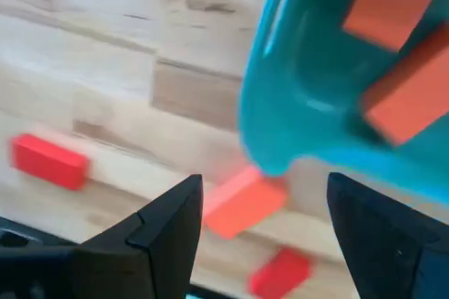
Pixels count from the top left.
Input: In a mirrored, selfie-style preview of this shot, which way from the red block at pixel (43, 160) is the orange-red block at pixel (241, 202): left or right?
Output: left
Input: Suppose the red block at pixel (43, 160) stays put and the orange-red block at pixel (241, 202) is blown toward it. Would the orange-red block at pixel (241, 202) drift to the right in the photo?
Output: no
Input: If the arm reached for the image centre instead of the teal tray at pixel (314, 66), which way would it be off from the teal tray at pixel (314, 66), right or left?
Output: left
